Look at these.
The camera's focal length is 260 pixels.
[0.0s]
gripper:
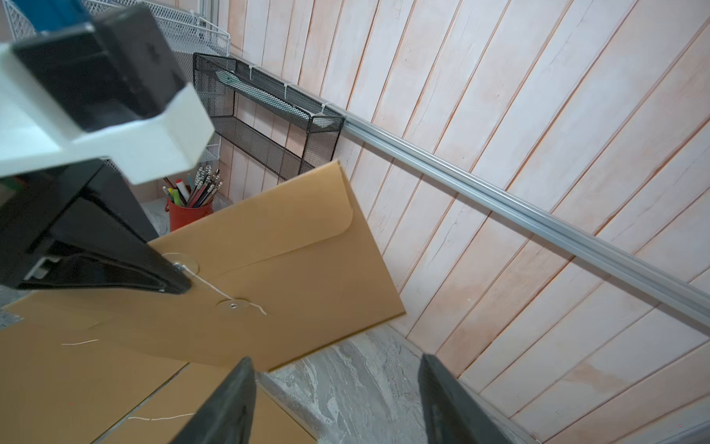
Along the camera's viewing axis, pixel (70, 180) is 11.3 cm out.
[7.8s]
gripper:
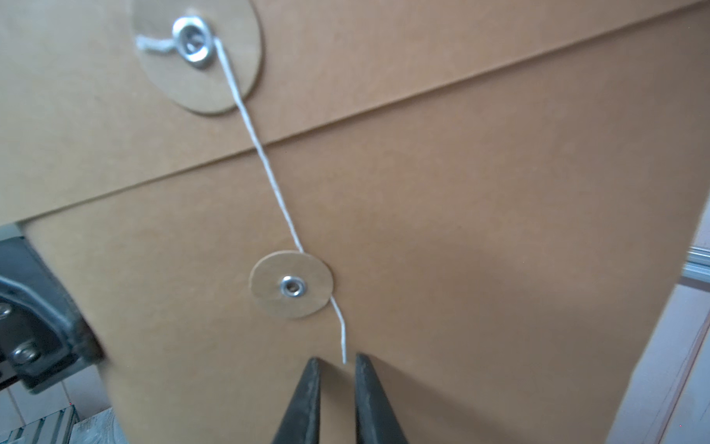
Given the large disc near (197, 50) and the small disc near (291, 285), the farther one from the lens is the small disc.
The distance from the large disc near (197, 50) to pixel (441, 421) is 14.3 cm.
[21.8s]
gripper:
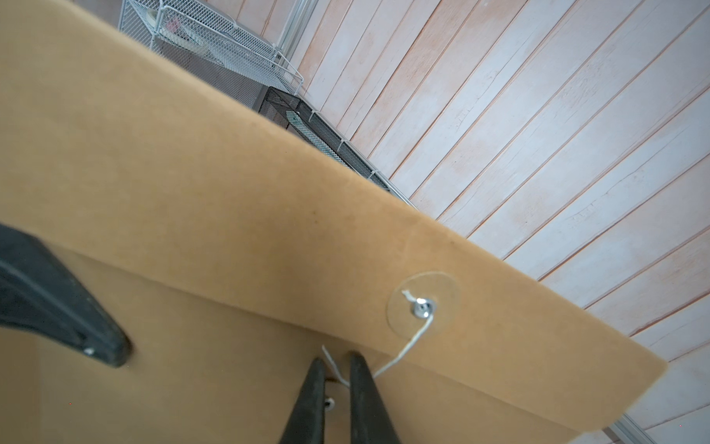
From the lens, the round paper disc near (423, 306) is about 9.2 cm away.
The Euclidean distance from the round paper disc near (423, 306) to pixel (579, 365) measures 8.2 cm.
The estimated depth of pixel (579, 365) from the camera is 11.7 cm.
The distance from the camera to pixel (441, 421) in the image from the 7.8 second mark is 10.8 cm.
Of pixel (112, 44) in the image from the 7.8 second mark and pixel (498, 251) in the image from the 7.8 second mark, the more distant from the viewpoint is pixel (498, 251) in the image from the 7.8 second mark.
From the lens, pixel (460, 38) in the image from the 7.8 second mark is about 6.3 cm away.
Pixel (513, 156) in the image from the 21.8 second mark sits 53.7 cm from the camera.
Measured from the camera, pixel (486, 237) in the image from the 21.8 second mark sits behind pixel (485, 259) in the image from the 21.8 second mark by 47.9 cm.
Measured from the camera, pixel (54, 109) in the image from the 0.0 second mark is 7.0 cm away.
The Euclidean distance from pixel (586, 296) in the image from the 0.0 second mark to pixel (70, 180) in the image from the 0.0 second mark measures 64.7 cm.
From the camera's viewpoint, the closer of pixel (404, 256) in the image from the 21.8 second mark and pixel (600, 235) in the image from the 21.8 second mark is pixel (404, 256) in the image from the 21.8 second mark.
